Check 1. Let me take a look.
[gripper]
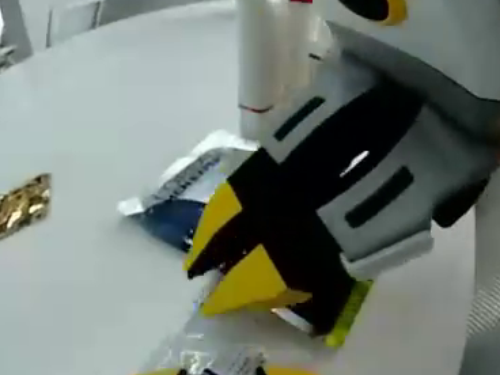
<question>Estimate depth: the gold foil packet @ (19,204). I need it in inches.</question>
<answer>7.2 inches</answer>
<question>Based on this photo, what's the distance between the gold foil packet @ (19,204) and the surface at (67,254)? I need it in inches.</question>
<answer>3.4 inches</answer>
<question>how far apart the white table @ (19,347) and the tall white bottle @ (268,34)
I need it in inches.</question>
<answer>9.8 inches</answer>
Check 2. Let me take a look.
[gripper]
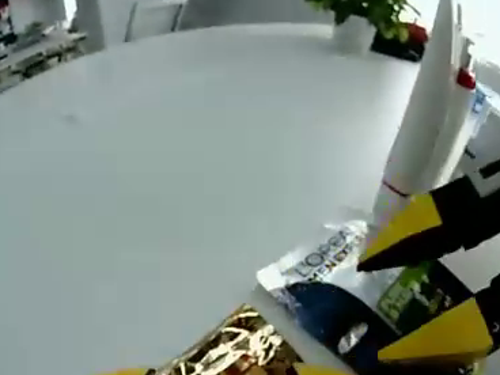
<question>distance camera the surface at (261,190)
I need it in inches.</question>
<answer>9.2 inches</answer>
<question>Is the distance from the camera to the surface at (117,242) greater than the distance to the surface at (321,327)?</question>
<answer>yep</answer>
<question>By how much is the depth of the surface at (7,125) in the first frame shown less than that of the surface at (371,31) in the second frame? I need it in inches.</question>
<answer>19.4 inches</answer>
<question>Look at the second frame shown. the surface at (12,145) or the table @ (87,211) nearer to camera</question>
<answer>the table @ (87,211)</answer>
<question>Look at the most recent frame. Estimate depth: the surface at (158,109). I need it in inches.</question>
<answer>14.1 inches</answer>
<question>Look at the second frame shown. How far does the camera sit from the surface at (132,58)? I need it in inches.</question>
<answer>24.5 inches</answer>
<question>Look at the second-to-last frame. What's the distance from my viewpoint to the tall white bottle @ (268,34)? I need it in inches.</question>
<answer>7.1 inches</answer>
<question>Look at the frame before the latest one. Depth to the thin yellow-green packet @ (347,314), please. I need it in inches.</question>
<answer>5.3 inches</answer>
